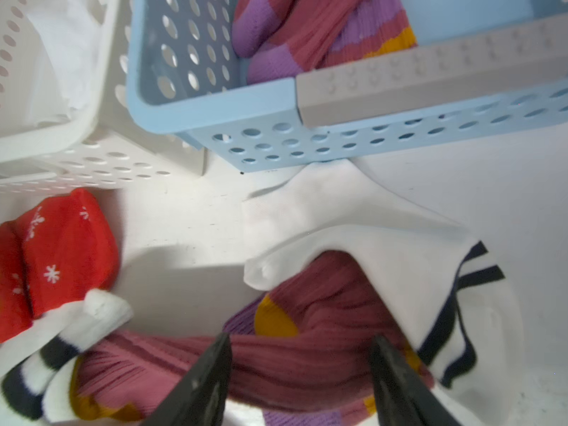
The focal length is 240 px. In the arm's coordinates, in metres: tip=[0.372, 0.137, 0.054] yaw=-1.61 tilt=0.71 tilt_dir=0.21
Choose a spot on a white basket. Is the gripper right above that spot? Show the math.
White basket: at (14, 154)
Where the gripper would land: (298, 347)
Error right in the image ≈ -0.110 m
Error up in the image ≈ 0.070 m
Image right, in the arm's axes = (cos(yaw), sin(yaw)) = (cos(-1.61), sin(-1.61)) = (-0.039, -0.999)
Image up, in the arm's axes = (-sin(yaw), cos(yaw)) = (0.999, -0.039)
Move = error right × image right + error up × image up = -0.110 × (-0.039, -0.999) + 0.070 × (0.999, -0.039) = (0.074, 0.107) m
Target = tip + move = (0.372, 0.137) + (0.074, 0.107) = (0.446, 0.244) m
Length of the move = √(0.074² + 0.107²) = 0.130 m
Lined up (within 0.02 m)? 0.130 ≥ 0.02, so no
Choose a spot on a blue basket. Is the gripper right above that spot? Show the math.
Blue basket: at (172, 58)
Where the gripper would land: (298, 347)
Error right in the image ≈ -0.055 m
Error up in the image ≈ 0.116 m
Image right, in the arm's axes = (cos(yaw), sin(yaw)) = (cos(-1.61), sin(-1.61)) = (-0.039, -0.999)
Image up, in the arm's axes = (-sin(yaw), cos(yaw)) = (0.999, -0.039)
Move = error right × image right + error up × image up = -0.055 × (-0.039, -0.999) + 0.116 × (0.999, -0.039) = (0.118, 0.050) m
Target = tip + move = (0.372, 0.137) + (0.118, 0.050) = (0.490, 0.187) m
Length of the move = √(0.118² + 0.050²) = 0.128 m
Lined up (within 0.02 m)? 0.128 ≥ 0.02, so no
